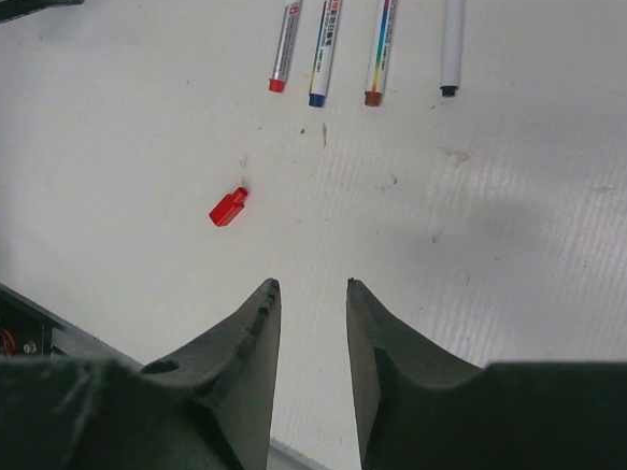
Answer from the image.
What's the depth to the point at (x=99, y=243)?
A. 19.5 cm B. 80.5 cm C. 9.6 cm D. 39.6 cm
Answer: D
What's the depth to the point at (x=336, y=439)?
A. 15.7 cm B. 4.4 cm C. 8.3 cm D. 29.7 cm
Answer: D
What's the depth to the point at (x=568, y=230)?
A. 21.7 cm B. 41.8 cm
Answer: A
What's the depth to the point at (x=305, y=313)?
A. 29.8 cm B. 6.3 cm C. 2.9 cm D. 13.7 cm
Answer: A
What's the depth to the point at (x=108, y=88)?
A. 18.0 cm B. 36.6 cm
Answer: B
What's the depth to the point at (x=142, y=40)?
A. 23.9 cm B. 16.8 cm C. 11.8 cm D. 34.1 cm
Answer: D
